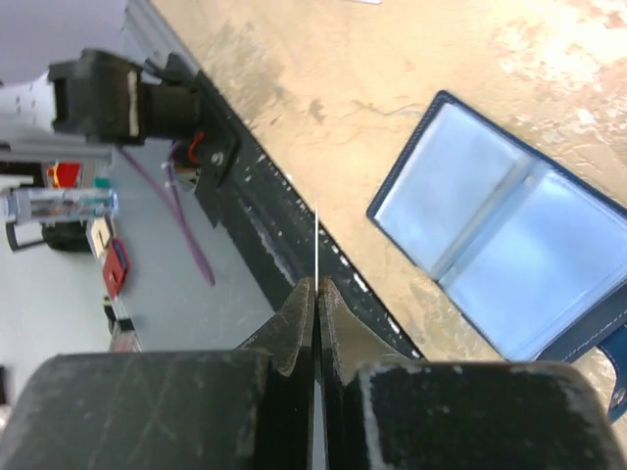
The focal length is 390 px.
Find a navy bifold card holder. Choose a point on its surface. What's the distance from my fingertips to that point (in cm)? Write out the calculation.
Where the fingertips would meet: at (317, 287), depth ≈ 14.9 cm
Navy bifold card holder: at (519, 240), depth ≈ 20.9 cm
Ahead = object depth − fingertip depth = 20.9 − 14.9 = 6.0 cm
Right of the fingertips ≈ 11.0 cm
Down from the fingertips ≈ -1.8 cm
Straight-line distance = √(ahead² + right² + down²) = √(6.0² + 11.0² + (-1.8)²) = 12.7 cm
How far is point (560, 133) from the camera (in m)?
0.199
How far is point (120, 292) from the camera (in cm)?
75.8
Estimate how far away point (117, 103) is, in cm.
36.0
